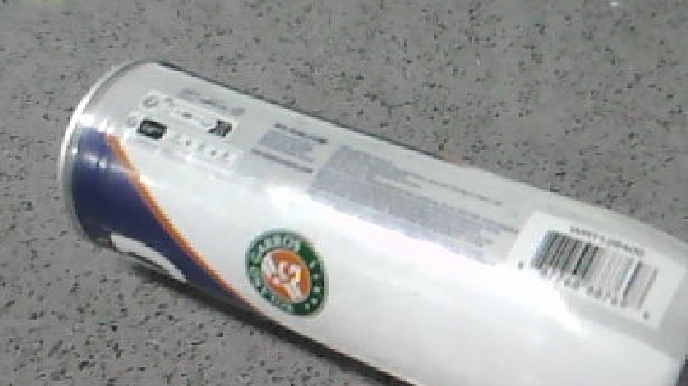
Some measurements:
<question>Planning a pinch grasp: is the can narrower than the 200 mm finger gap?
a. No
b. Yes</question>
<answer>b. Yes</answer>
<question>Report the longest visible dimension of the can.
a. 209 mm
b. 365 mm</question>
<answer>a. 209 mm</answer>
<question>What's the z-distance of the can from the camera?
a. 162 mm
b. 114 mm
c. 231 mm</question>
<answer>c. 231 mm</answer>
